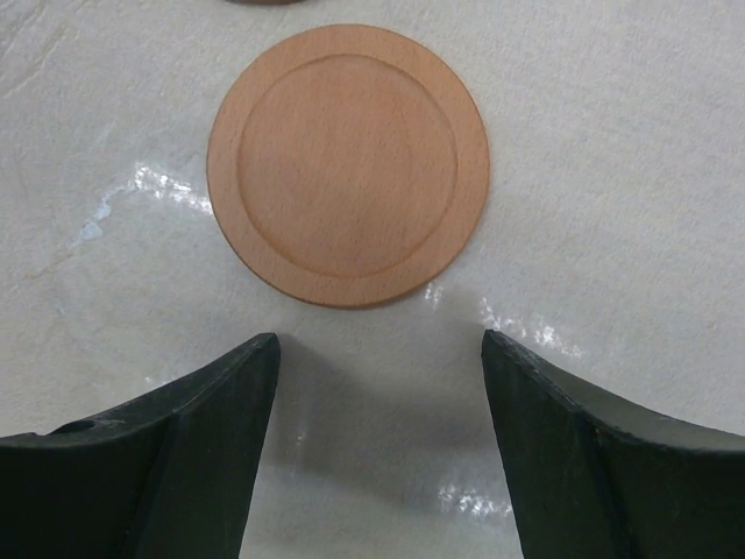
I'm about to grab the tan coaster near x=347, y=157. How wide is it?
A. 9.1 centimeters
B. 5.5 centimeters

A

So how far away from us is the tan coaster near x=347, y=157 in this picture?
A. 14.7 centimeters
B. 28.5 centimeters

A

